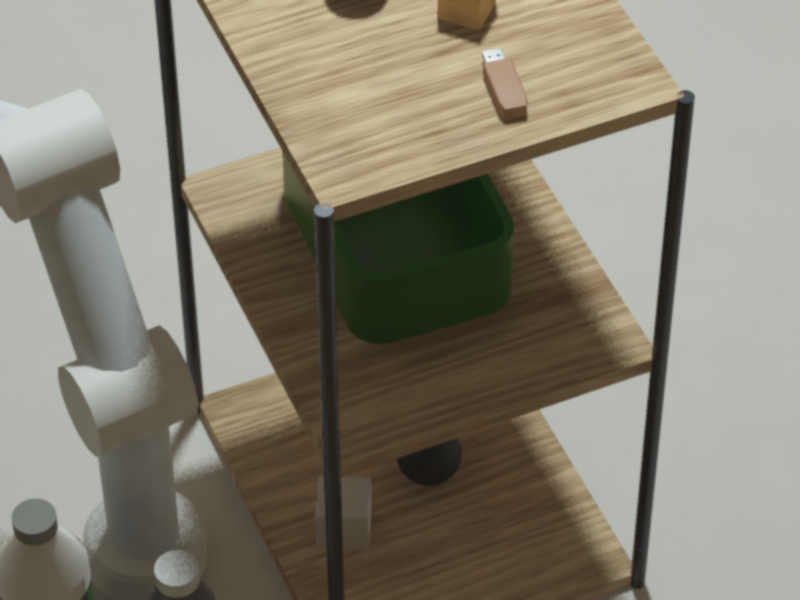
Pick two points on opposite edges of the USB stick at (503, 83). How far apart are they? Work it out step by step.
True size ~ 2.0 cm
Endpoints: (489, 89), (518, 77)
Apparent size = sqrt((518 - 489)**2 + (89 - 77)**2) = 31 px
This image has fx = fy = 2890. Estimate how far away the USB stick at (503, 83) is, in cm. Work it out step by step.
Depth = focal length * true size / apparent size = 2890 * 2.0 / 31 = 186.5 cm
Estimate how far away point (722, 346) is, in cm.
226.3
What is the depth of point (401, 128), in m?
1.724
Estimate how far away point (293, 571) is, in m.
2.103
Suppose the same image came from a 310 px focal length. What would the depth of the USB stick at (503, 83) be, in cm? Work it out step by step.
Depth = focal length * true size / apparent size = 310 * 2.0 / 31 = 20.0 cm
